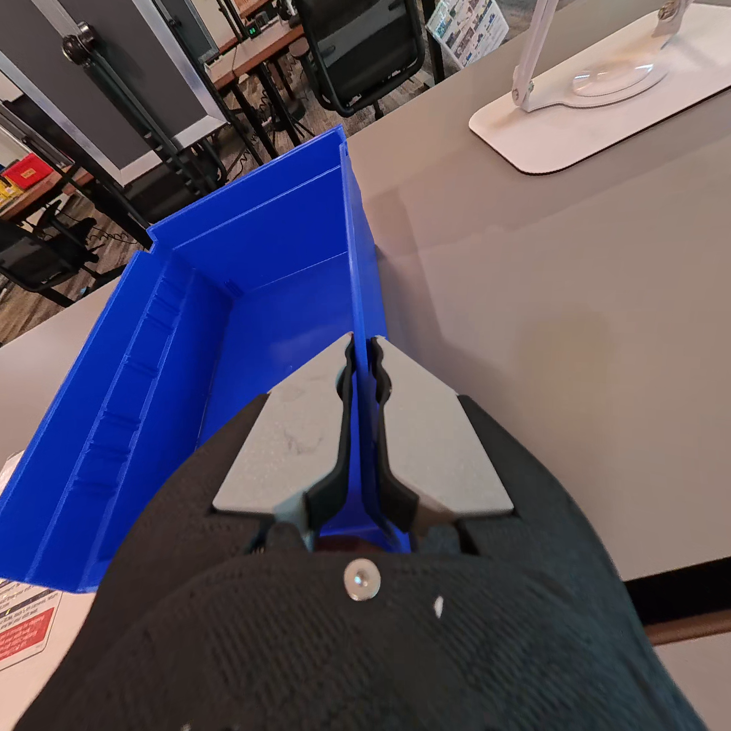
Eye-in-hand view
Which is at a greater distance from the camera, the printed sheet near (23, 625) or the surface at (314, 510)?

the printed sheet near (23, 625)

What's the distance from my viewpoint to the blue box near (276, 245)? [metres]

0.312 metres

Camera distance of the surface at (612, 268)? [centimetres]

20.4 centimetres

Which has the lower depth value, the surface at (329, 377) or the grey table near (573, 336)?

the surface at (329, 377)

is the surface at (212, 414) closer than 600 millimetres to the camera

yep

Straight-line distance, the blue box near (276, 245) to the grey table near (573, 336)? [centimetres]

27.2 centimetres

